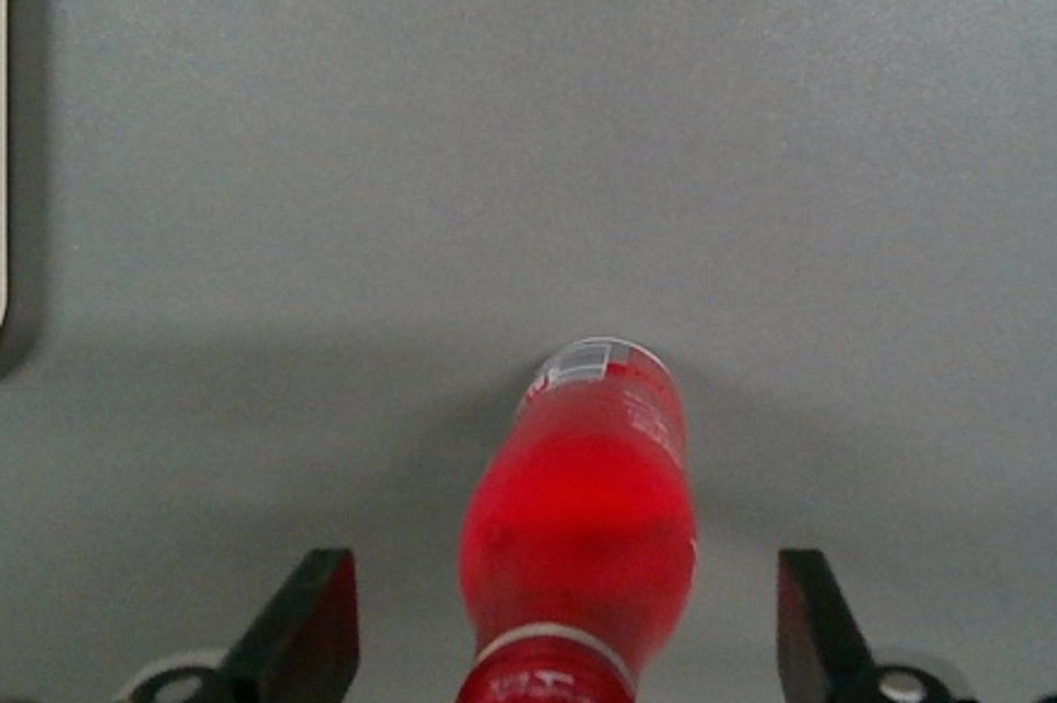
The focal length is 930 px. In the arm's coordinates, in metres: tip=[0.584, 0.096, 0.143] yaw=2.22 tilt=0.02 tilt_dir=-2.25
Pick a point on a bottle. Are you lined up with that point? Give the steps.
Bottle: at (567, 610)
Spot straight below the gripper: (555, 582)
Gap right in the image ≈ 0.002 m
Gap up in the image ≈ -0.004 m
Image right, in the arm's axes = (cos(yaw), sin(yaw)) = (cos(2.22), sin(2.22)) = (-0.605, 0.797)
Image up, in the arm's axes = (-sin(yaw), cos(yaw)) = (-0.797, -0.605)
Move = gap right × image right + gap up × image up = 0.002 × (-0.605, 0.797) + (-0.004) × (-0.797, -0.605) = (0.002, 0.004) m
New position = tip + move = (0.584, 0.096) + (0.002, 0.004) = (0.586, 0.100) m
Length of the move = √(0.002² + 0.004²) = 0.004 m
Lined up (within 0.02 m)? 0.004 < 0.02, so yes
